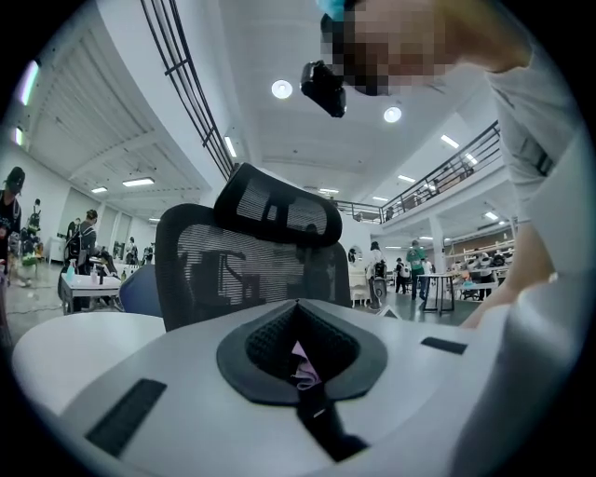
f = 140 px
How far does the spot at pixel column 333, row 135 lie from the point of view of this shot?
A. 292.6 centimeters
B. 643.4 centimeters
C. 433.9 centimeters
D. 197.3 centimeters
C.
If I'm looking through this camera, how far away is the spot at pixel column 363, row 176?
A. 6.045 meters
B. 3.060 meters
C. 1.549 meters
A.
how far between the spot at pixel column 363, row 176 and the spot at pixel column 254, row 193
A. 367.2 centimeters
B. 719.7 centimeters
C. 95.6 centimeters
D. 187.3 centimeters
B.
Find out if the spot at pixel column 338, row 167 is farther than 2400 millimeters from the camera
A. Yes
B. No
A.
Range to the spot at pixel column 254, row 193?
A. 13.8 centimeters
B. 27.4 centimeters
B.
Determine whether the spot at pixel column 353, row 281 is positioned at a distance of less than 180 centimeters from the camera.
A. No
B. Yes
A.
